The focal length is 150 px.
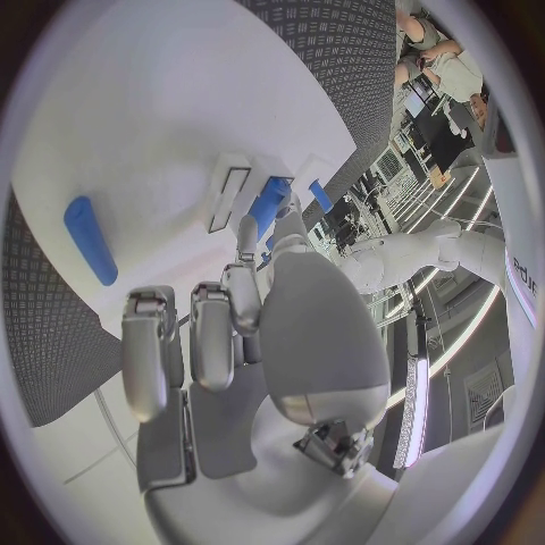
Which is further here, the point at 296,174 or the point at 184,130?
the point at 296,174

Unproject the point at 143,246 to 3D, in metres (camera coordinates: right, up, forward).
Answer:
(-0.094, 0.015, 0.094)

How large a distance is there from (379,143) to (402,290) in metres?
1.047

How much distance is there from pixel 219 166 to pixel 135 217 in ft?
0.200

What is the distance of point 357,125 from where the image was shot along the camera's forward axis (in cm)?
16.5

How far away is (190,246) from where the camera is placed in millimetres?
143

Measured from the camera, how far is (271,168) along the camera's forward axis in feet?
0.379

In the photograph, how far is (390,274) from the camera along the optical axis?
29.8 centimetres

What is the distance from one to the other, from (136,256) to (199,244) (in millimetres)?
67

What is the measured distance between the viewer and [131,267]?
0.096 m

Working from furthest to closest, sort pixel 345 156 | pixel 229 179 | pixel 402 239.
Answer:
pixel 402 239 > pixel 345 156 > pixel 229 179

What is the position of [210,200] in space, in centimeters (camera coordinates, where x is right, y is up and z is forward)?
(-4.3, 4.4, 10.8)

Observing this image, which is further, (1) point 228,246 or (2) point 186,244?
(1) point 228,246

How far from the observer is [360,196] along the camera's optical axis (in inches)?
26.24

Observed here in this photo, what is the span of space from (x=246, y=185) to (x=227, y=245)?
0.338ft

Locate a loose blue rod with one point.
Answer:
[90,239]

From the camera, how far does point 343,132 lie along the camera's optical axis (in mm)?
157

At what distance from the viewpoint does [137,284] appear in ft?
0.386
